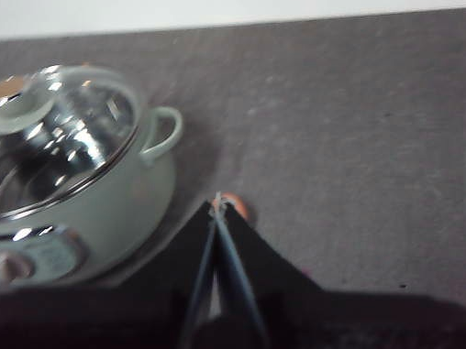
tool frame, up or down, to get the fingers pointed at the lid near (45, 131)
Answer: down
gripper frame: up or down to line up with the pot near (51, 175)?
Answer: down
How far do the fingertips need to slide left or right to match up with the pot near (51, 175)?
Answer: left: 0.211 m
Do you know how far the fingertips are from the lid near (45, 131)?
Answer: 0.421 m
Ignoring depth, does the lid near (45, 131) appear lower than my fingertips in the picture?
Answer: no
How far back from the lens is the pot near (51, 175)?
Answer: 0.519 m
